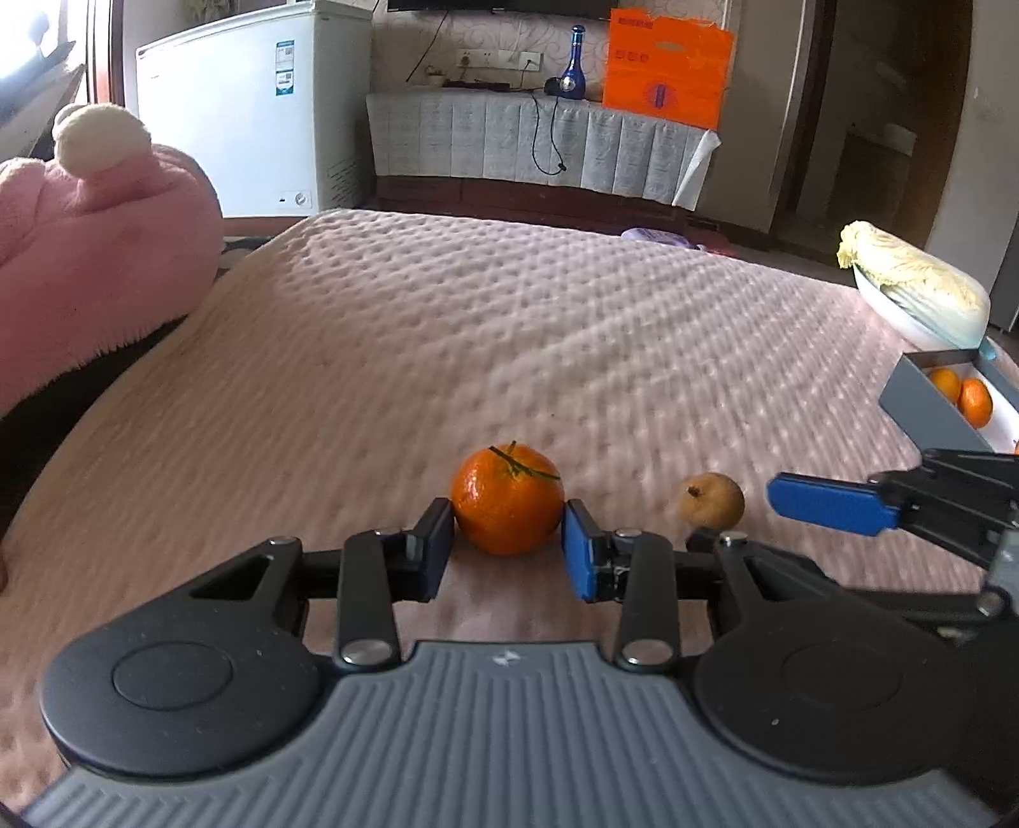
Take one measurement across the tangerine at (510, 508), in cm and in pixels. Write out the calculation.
Actual size ≈ 3.6 cm
Opposite edges: (494, 446), (522, 552)
Size in pixels = √((522 − 494)² + (552 − 446)²) = 110 px
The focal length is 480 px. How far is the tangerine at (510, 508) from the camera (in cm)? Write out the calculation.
Depth = focal length × actual size ÷ size in pixels = 480 × 3.6 ÷ 110 = 15.7 cm
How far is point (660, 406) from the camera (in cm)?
23.6
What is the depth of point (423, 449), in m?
0.198
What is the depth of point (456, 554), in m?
0.162
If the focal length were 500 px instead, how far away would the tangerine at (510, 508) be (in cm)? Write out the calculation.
Depth = focal length × actual size ÷ size in pixels = 500 × 3.6 ÷ 110 = 16.4 cm
